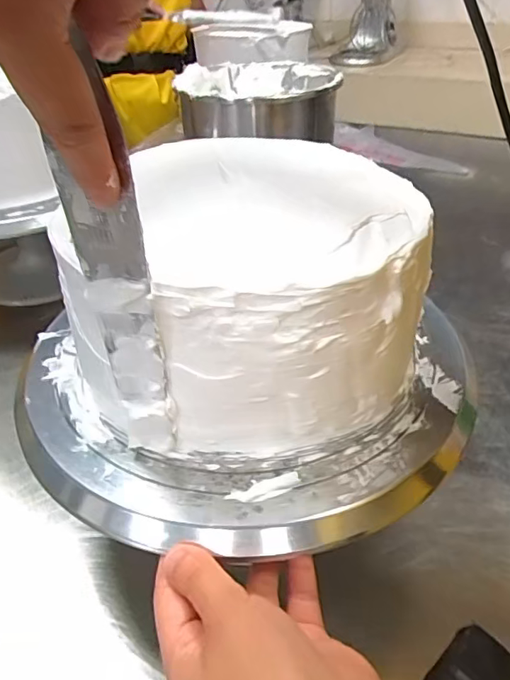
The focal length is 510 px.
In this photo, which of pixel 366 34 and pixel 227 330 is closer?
pixel 227 330

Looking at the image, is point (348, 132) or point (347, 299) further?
point (348, 132)

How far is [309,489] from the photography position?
10.08 inches

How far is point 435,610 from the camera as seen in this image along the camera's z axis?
0.34 m

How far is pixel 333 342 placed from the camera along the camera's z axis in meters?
0.23

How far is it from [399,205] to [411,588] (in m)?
0.26

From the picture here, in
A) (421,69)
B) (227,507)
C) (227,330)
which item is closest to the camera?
(227,330)

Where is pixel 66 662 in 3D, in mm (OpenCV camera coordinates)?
(-117, 199, 315)

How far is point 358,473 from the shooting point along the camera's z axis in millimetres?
263

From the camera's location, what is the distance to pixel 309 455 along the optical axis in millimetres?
272

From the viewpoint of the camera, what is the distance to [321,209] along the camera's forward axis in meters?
0.25

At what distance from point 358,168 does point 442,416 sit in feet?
0.51

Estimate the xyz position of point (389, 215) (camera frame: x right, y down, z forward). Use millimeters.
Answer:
(67, -61, 252)

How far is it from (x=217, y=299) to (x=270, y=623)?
0.431 ft

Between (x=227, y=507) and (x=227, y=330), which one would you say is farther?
(x=227, y=507)

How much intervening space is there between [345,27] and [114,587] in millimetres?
2216

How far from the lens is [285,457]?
10.72 inches

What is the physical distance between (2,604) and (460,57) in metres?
2.05

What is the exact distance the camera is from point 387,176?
0.997 ft

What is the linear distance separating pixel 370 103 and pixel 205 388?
1.71 m

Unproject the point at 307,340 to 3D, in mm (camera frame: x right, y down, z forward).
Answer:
(23, 0, 227)

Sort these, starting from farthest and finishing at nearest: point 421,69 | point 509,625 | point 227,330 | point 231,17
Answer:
point 421,69, point 231,17, point 509,625, point 227,330

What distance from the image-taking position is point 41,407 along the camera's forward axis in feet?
1.00
